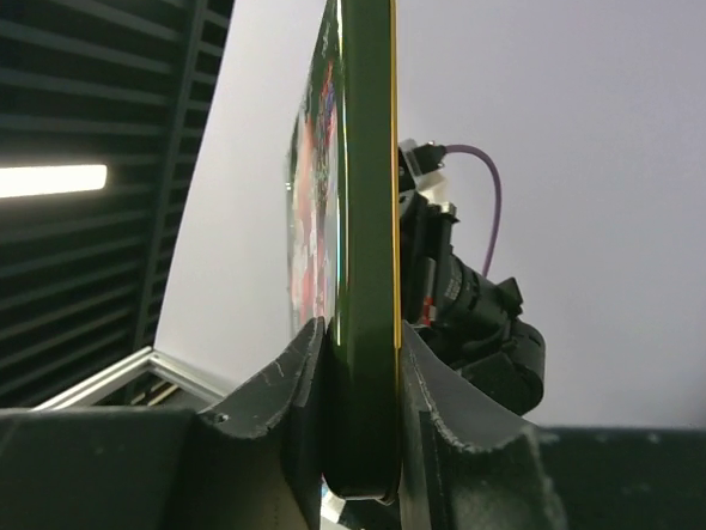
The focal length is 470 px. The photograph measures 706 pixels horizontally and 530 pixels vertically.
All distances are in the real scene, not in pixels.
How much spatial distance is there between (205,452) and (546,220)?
71.8 centimetres

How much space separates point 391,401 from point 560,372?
708mm

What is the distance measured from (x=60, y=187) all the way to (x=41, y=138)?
180mm

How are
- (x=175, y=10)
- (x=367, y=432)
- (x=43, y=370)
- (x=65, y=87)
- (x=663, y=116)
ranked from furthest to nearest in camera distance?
(x=43, y=370), (x=175, y=10), (x=65, y=87), (x=663, y=116), (x=367, y=432)

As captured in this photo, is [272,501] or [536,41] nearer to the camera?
[272,501]

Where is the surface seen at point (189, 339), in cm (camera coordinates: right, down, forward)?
(-30.9, 14.1, 89.5)

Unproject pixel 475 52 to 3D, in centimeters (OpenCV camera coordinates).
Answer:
(17.4, -30.2, 66.6)

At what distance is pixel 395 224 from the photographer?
12.7 centimetres

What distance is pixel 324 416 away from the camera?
0.119m

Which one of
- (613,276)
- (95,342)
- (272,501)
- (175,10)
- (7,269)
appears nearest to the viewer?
(272,501)

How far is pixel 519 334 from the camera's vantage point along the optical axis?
16.24 inches

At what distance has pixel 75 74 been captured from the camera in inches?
66.82

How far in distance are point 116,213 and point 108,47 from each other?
2.302 feet

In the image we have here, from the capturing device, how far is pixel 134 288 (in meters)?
2.445

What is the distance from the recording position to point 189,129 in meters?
2.284

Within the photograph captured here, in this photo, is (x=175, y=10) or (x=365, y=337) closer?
(x=365, y=337)

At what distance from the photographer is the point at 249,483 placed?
0.053 metres

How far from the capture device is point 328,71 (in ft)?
0.502

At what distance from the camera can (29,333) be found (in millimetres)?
2003

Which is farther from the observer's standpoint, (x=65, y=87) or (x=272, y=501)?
(x=65, y=87)

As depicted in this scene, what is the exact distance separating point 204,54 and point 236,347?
68.91 inches

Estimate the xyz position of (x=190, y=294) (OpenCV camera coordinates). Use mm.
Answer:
(-298, 56, 872)

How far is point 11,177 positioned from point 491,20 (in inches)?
64.26
